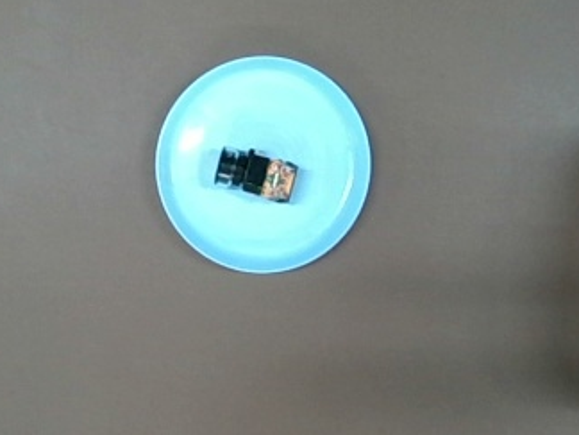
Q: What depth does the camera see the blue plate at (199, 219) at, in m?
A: 0.616 meters
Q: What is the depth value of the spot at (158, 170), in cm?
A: 60.1 centimeters
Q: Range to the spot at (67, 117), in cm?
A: 61.2 centimeters
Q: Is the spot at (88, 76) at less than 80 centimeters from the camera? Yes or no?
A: yes
